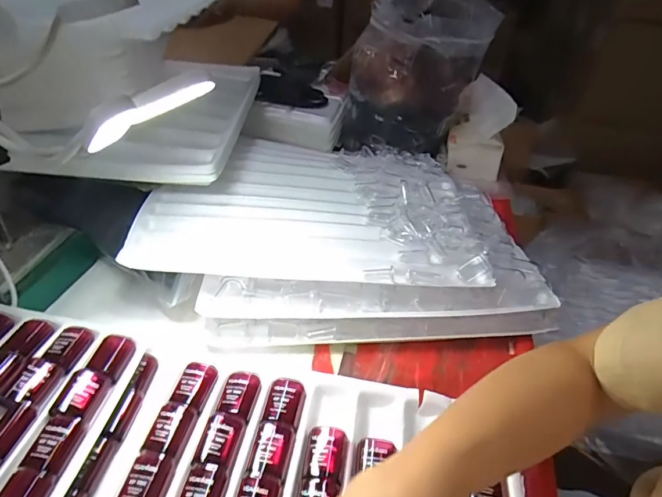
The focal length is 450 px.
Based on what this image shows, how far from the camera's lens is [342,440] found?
36.2 cm

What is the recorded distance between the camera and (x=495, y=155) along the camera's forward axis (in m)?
0.78

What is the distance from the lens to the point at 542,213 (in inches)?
54.83

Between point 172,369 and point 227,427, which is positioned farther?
point 172,369

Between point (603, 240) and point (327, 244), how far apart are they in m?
0.62

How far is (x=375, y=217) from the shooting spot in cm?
53.3

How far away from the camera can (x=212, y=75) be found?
0.68 meters

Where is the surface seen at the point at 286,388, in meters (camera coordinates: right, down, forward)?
(-0.039, 0.122, 0.389)

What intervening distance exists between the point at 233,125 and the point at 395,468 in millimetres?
476

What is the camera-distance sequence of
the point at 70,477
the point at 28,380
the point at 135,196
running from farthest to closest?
the point at 135,196 → the point at 28,380 → the point at 70,477

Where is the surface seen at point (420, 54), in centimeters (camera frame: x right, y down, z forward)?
(13.1, -28.5, 65.3)

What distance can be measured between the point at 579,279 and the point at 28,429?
34.91 inches

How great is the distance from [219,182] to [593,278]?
29.24 inches

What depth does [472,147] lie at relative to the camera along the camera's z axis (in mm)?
771

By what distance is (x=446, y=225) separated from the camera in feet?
1.68

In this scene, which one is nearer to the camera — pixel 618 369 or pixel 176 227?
pixel 618 369

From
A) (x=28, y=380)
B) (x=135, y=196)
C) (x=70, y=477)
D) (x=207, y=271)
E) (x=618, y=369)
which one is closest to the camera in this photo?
(x=618, y=369)

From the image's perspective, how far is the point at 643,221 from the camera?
1298 mm

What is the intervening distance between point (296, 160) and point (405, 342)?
1.009 ft

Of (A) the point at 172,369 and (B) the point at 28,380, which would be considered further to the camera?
(A) the point at 172,369

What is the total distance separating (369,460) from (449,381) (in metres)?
0.16

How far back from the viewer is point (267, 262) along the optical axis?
1.542ft

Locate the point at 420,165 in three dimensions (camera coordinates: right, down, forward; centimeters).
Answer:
(12.9, -12.0, 64.2)
